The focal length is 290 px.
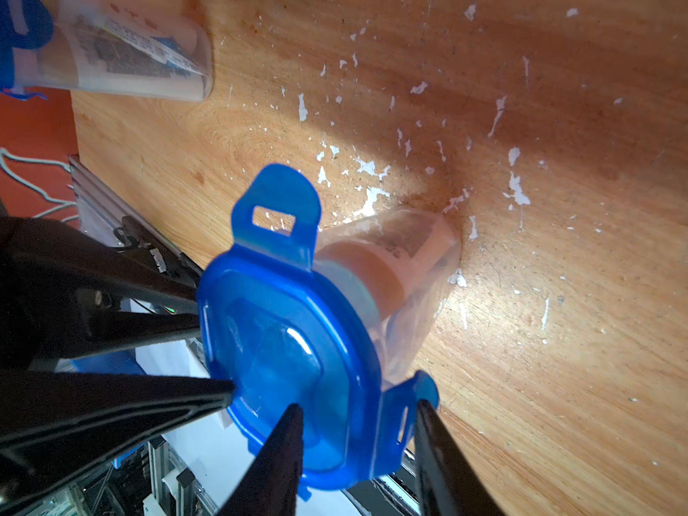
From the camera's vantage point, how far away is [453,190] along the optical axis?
190mm

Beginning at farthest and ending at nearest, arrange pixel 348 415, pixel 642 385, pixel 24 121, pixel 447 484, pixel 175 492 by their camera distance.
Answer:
pixel 175 492 > pixel 24 121 > pixel 642 385 > pixel 348 415 > pixel 447 484

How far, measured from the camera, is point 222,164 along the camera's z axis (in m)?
0.320

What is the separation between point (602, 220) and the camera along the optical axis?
150 mm

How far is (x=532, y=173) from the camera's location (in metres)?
0.163

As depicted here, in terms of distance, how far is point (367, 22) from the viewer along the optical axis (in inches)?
7.63

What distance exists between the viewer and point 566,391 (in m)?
0.183

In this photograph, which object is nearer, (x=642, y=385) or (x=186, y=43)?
(x=642, y=385)

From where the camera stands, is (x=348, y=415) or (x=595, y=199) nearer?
(x=348, y=415)

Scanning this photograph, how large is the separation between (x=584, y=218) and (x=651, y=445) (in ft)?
0.439

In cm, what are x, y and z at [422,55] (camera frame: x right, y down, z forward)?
(5.0, -12.1, 18.0)

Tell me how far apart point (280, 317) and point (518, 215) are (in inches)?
6.10

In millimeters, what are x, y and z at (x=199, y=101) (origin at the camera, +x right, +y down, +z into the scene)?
(-149, -151, 305)

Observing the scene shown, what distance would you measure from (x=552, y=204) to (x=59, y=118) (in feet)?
2.464

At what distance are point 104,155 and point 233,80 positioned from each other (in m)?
0.342

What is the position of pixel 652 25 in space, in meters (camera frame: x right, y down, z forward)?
(0.141, -0.099, 0.122)

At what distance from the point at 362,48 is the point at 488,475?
12.66 inches

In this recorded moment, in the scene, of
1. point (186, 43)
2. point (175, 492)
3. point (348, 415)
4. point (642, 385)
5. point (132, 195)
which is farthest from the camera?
point (175, 492)

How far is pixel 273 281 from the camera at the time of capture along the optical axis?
0.306 feet

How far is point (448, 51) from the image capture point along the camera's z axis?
17.1 centimetres

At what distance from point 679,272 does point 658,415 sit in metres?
0.081

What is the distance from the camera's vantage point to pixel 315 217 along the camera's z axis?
0.088 m

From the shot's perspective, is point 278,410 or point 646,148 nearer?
point 278,410
